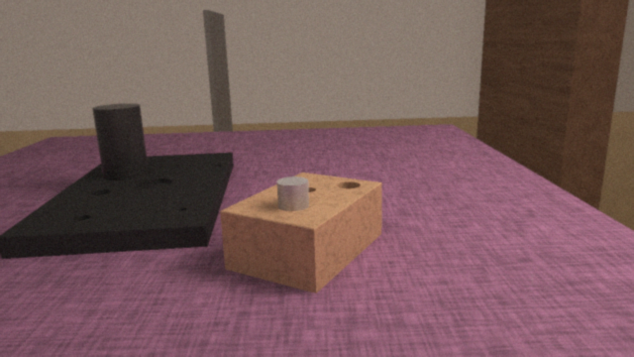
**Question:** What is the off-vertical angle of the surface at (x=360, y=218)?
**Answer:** 0°

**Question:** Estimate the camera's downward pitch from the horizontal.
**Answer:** 16°

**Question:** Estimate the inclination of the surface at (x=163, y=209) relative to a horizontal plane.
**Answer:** 0°

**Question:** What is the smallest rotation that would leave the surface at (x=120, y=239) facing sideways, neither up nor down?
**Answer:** 0°

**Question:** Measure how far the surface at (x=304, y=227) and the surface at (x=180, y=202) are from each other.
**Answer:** 13 cm

